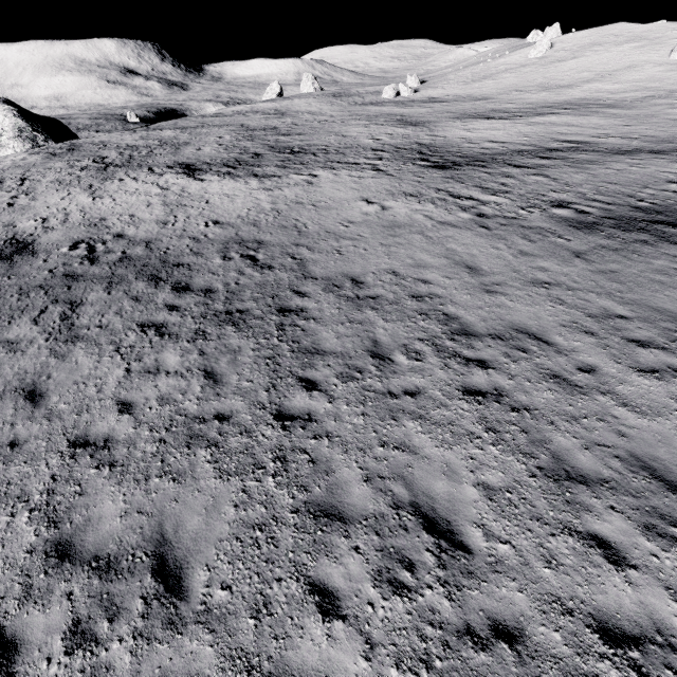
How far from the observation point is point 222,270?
12.7 metres

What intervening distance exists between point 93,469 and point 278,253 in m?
9.67

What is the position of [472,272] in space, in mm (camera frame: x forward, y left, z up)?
(11695, -4623, 2284)

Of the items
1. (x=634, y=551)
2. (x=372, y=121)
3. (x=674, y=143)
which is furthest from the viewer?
(x=372, y=121)

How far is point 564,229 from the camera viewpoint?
14305 mm

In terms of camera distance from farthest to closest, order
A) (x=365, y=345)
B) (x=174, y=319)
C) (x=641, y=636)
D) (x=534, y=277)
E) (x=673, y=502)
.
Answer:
1. (x=534, y=277)
2. (x=174, y=319)
3. (x=365, y=345)
4. (x=673, y=502)
5. (x=641, y=636)

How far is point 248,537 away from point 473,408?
4.87m

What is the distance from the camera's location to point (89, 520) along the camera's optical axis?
18.4 feet

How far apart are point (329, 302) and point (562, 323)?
6562 millimetres

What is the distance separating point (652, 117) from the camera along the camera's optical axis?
3378cm

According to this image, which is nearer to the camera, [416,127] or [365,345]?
[365,345]

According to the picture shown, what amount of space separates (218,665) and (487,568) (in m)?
3.72

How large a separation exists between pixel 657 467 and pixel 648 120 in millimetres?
43918

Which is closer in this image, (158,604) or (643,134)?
(158,604)

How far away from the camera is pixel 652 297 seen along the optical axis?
997 centimetres

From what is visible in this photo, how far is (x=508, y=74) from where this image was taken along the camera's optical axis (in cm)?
6319

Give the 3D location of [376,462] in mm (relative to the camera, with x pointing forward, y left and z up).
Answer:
(6195, -687, -2275)

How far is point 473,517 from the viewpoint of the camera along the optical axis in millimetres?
5363

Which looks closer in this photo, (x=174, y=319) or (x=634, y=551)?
(x=634, y=551)

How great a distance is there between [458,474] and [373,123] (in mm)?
48455

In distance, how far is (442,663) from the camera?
4070mm

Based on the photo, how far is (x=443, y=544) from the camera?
509cm

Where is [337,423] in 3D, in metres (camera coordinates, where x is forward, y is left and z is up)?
(6.93, 0.01, -1.74)
